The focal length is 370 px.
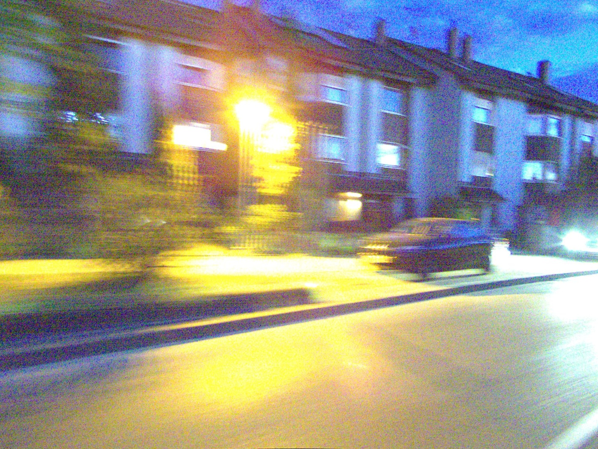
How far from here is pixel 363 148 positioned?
1785 cm

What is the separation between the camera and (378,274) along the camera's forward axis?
29.8ft

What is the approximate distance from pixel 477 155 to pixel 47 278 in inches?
770

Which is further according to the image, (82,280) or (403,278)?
(403,278)

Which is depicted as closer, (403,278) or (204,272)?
(204,272)

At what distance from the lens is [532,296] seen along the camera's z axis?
7.89 metres

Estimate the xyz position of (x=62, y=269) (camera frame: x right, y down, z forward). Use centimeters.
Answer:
(-425, 78, 661)

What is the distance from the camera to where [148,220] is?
5.64 metres

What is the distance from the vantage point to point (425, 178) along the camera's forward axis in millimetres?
20457

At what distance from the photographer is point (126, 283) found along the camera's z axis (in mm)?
5164

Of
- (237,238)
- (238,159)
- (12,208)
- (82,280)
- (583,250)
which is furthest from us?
(583,250)

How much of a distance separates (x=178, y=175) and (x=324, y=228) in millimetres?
5359

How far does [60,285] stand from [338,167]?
13.8m

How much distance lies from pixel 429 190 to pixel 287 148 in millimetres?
11888

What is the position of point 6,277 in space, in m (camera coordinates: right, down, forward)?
(-4.20, 0.73, 5.28)

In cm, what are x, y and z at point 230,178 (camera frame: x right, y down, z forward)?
(-250, -160, 1348)

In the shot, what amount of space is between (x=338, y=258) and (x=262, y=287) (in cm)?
588

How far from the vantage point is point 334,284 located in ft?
24.6

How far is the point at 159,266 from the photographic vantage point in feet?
18.7

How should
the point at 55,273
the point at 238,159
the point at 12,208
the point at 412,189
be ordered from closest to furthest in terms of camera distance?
the point at 55,273, the point at 12,208, the point at 238,159, the point at 412,189

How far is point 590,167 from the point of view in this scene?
780 inches

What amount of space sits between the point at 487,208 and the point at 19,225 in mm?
20019

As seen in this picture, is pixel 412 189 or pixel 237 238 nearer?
pixel 237 238
